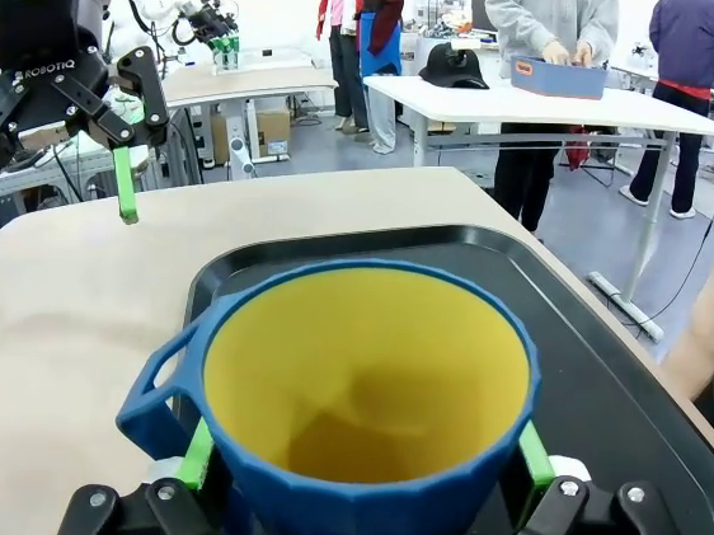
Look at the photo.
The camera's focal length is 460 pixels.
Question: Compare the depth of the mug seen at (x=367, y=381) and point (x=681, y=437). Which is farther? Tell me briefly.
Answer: For the mug seen at (x=367, y=381) versus point (x=681, y=437), the deeper object is point (x=681, y=437).

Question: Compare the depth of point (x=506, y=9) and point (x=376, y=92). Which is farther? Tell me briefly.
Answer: For point (x=506, y=9) versus point (x=376, y=92), the deeper object is point (x=376, y=92).

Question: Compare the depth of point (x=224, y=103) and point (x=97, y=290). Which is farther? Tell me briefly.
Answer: For point (x=224, y=103) versus point (x=97, y=290), the deeper object is point (x=224, y=103).

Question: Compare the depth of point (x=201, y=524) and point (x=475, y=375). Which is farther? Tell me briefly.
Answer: For point (x=201, y=524) versus point (x=475, y=375), the deeper object is point (x=475, y=375).

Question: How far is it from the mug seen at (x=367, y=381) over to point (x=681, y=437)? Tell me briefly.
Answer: Taking depth into account, the mug seen at (x=367, y=381) and point (x=681, y=437) are 190 millimetres apart.

